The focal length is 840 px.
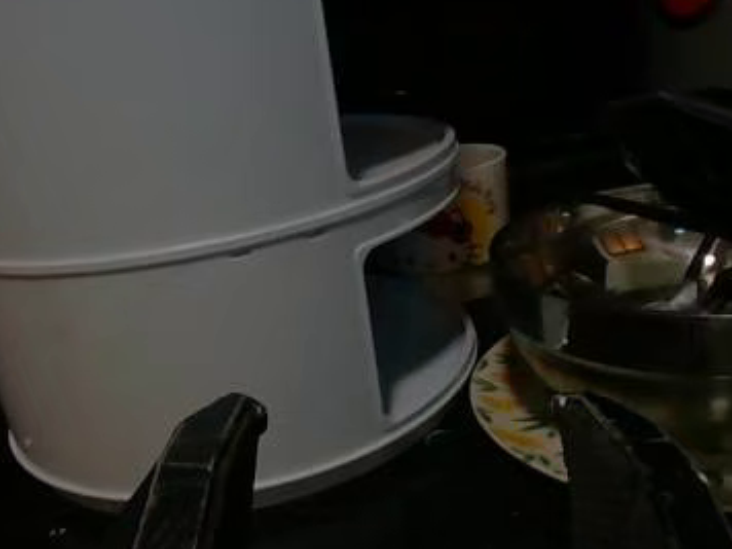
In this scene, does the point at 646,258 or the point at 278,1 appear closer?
the point at 278,1

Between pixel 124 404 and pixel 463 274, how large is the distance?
0.782 feet

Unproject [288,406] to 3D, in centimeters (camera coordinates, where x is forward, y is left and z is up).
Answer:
(31.6, 3.0, -5.0)

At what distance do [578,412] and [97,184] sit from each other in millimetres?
219

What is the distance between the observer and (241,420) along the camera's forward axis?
9.4 centimetres

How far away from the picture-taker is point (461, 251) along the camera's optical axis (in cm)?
49.0

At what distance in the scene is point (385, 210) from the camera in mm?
319

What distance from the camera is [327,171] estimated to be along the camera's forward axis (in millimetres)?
299

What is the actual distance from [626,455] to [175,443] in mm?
48

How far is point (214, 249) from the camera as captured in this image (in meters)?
0.286

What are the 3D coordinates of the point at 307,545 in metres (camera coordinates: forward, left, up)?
(0.304, 0.022, -0.101)

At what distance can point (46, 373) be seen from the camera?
0.320 metres

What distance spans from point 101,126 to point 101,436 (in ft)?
0.398

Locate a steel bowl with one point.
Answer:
(675, 321)

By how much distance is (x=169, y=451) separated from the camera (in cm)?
8.7

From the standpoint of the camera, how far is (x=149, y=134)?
0.911ft

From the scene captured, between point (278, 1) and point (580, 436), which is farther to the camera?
point (278, 1)

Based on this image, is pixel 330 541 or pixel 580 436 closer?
pixel 580 436
